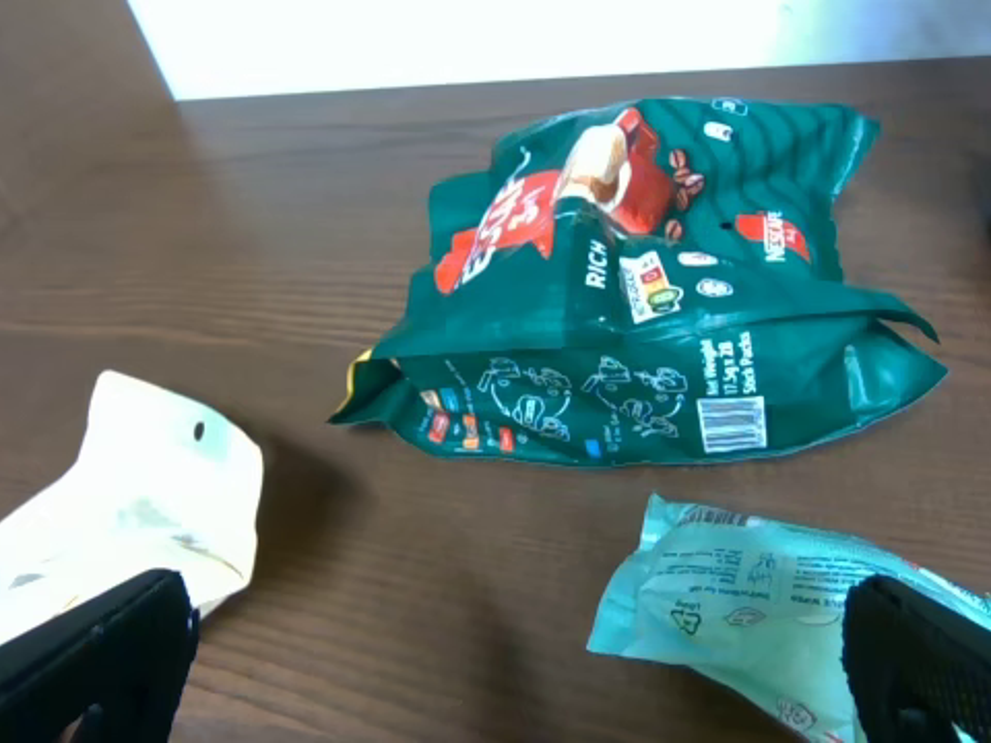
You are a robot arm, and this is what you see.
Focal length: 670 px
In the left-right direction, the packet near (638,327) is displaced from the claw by 4 cm right.
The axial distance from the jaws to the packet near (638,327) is 14 cm.
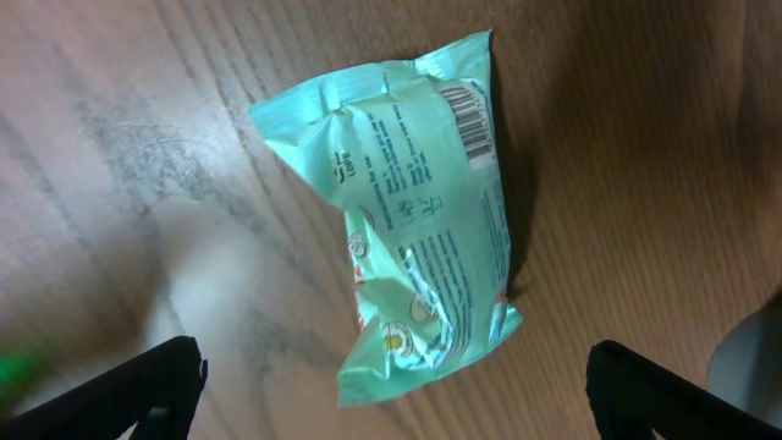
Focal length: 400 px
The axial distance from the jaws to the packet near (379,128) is 5 cm.
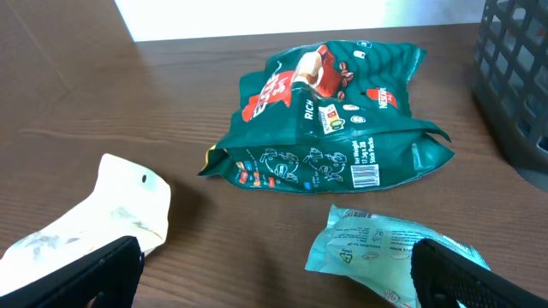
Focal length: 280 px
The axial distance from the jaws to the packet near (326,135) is 14 cm.
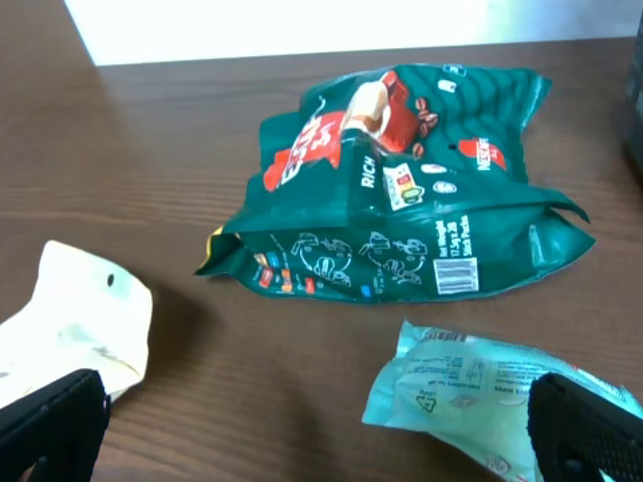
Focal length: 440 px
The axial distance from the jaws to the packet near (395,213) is 14 cm.
